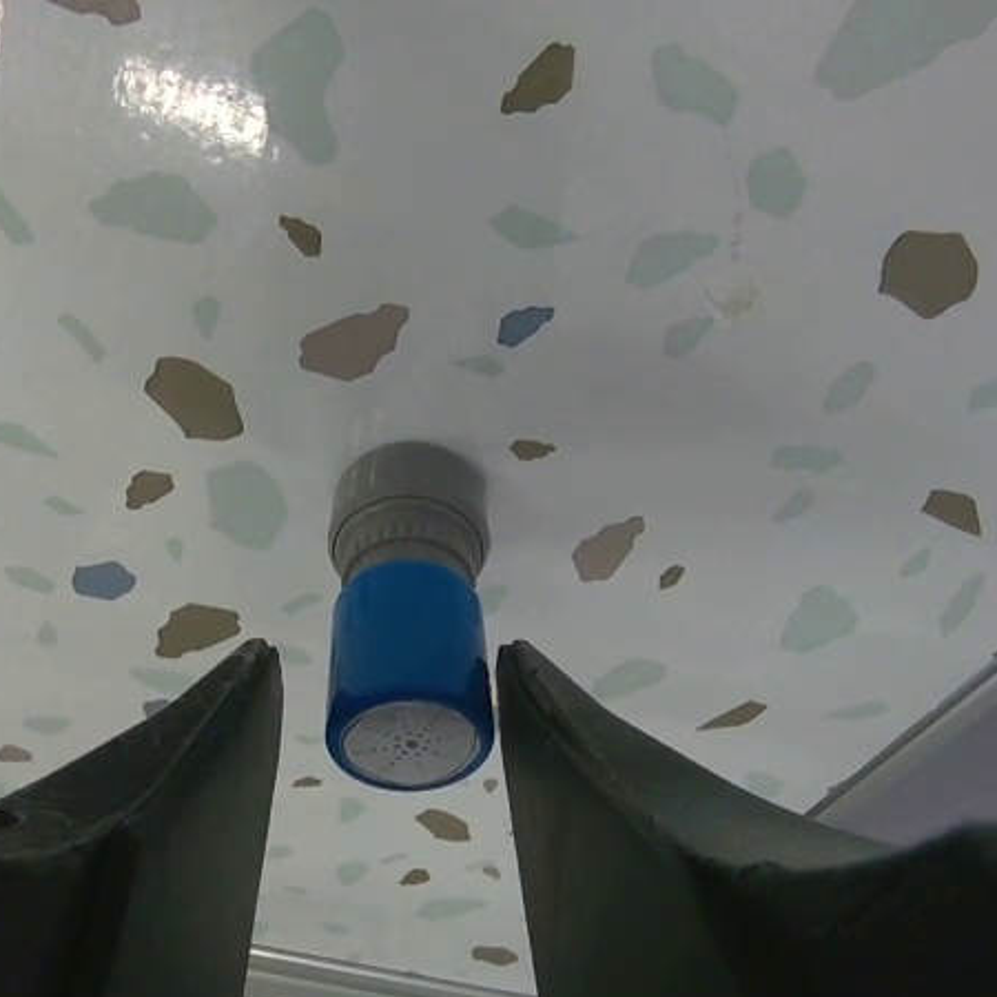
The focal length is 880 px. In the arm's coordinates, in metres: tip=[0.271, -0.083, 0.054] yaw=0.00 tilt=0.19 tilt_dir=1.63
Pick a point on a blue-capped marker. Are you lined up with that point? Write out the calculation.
Blue-capped marker: pixel (410, 643)
Where the gripper would land: (386, 649)
Gap right in the image ≈ 0.004 m
Gap up in the image ≈ 0.012 m
Image right, in the arm's axes = (cos(yaw), sin(yaw)) = (cos(0.00), sin(0.00)) = (1.000, 0.000)
Image up, in the arm's axes = (-sin(yaw), cos(yaw)) = (0.000, 1.000)
Move = gap right × image right + gap up × image up = 0.004 × (1.000, 0.000) + 0.012 × (0.000, 1.000) = (0.004, 0.012) m
Target = tip + move = (0.271, -0.083) + (0.004, 0.012) = (0.275, -0.071) m
Distance to move = √(0.004² + 0.012²) = 0.013 m
Lined up (within 0.02 m)? 0.013 < 0.02, so yes
